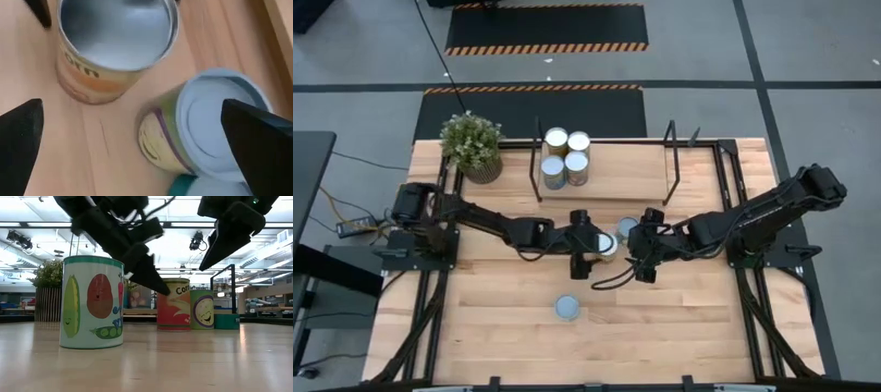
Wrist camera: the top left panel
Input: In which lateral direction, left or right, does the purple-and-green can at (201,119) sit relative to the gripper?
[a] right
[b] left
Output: [a]
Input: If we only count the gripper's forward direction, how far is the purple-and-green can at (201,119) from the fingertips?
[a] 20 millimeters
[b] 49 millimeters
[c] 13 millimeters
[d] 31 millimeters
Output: [b]
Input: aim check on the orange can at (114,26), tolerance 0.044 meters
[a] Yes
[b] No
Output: [a]
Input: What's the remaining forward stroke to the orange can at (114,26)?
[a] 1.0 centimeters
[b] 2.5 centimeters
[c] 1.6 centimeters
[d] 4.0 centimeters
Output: [d]
